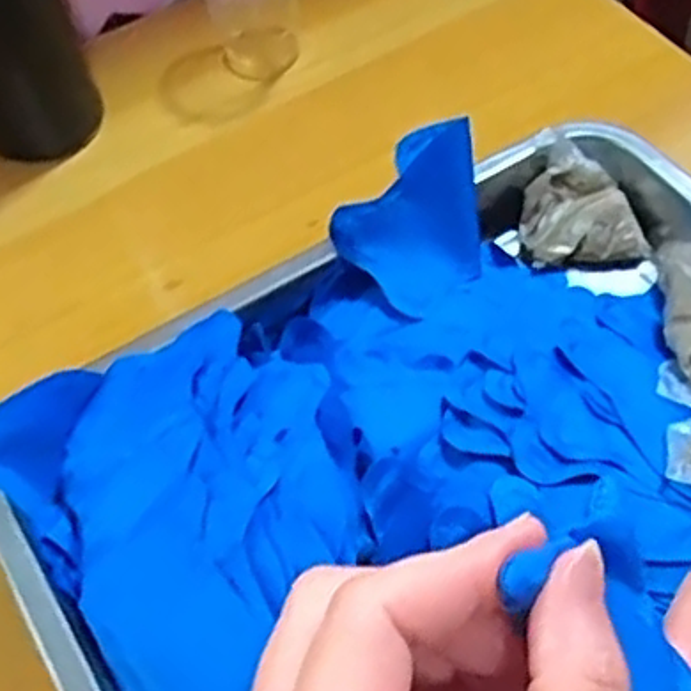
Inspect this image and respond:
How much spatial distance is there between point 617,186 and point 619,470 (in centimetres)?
17.6

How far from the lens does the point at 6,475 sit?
16.96 inches

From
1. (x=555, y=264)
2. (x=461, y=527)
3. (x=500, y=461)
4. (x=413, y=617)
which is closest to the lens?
(x=413, y=617)

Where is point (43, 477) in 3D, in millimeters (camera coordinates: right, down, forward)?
(-124, 54, 434)

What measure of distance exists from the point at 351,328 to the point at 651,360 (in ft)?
0.463

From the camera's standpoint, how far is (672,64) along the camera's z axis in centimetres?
60.0

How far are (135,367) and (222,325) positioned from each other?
1.62 inches

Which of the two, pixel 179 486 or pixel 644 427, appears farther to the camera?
pixel 644 427

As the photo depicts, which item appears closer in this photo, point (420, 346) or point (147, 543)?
point (147, 543)

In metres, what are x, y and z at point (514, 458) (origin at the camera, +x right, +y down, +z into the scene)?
(0.069, 0.046, 0.410)

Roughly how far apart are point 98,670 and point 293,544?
0.086 meters

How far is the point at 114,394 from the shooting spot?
44.2cm

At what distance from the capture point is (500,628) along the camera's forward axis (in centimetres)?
19.8

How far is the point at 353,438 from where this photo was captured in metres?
0.418

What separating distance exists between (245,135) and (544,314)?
239 millimetres

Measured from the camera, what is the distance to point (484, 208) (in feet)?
1.703

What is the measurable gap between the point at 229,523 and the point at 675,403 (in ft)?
0.664

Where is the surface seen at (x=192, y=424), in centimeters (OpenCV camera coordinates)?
(-6.0, 3.1, 40.7)

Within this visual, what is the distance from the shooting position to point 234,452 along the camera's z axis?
1.278 ft

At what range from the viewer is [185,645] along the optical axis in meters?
0.366

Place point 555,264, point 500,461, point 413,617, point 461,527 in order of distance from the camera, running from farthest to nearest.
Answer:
point 555,264 > point 500,461 > point 461,527 > point 413,617

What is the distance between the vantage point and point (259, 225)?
22.08 inches

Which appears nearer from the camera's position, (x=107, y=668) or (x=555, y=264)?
(x=107, y=668)
